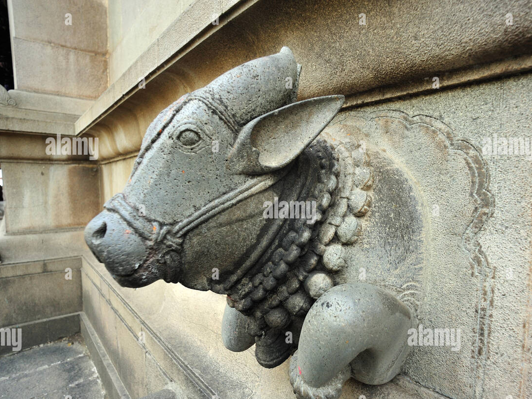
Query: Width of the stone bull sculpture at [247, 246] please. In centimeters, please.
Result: 40.7 cm
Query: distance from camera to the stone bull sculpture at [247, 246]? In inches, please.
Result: 25.0 in
